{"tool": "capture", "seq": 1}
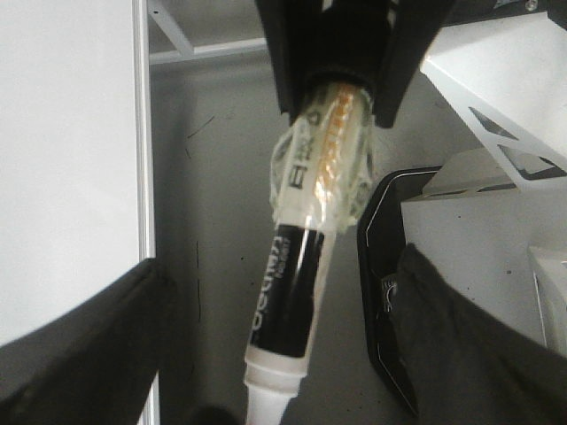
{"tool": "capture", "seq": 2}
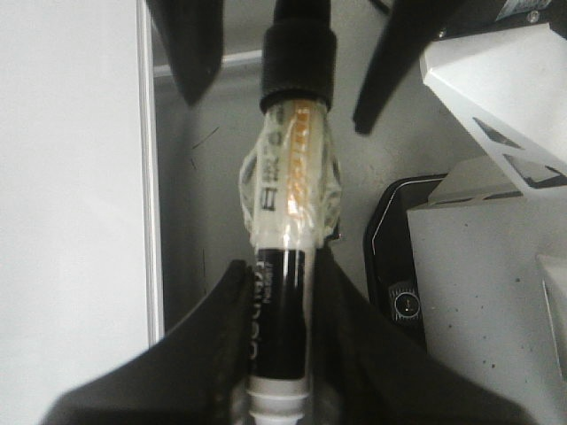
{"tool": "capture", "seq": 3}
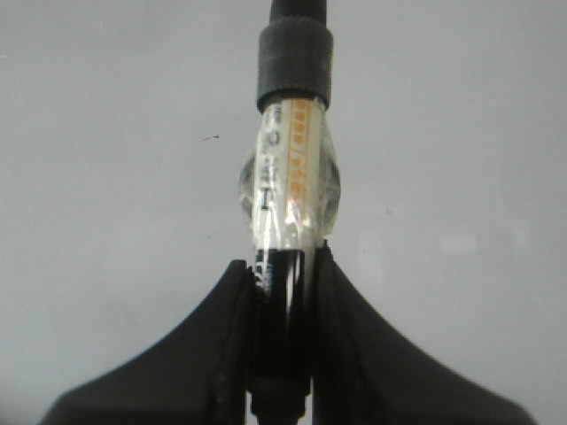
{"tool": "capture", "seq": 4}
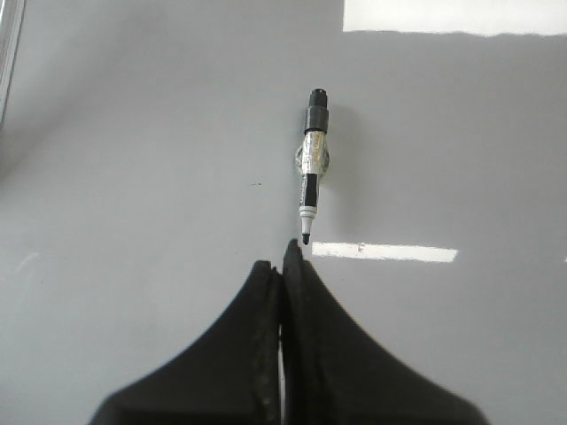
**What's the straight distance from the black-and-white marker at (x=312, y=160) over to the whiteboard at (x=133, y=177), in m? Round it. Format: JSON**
{"estimate_m": 0.16}

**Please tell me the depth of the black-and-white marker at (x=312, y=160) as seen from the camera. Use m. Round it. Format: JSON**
{"estimate_m": 0.36}

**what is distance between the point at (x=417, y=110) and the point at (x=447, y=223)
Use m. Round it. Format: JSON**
{"estimate_m": 0.11}

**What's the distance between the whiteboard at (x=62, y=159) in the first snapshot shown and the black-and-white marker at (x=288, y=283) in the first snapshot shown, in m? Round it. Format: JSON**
{"estimate_m": 0.36}

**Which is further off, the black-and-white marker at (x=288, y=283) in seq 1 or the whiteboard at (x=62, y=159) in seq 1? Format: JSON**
{"estimate": "whiteboard"}

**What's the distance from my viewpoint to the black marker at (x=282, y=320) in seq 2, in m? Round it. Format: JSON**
{"estimate_m": 0.11}

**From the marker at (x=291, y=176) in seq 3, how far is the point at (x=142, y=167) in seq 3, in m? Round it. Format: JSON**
{"estimate_m": 0.15}

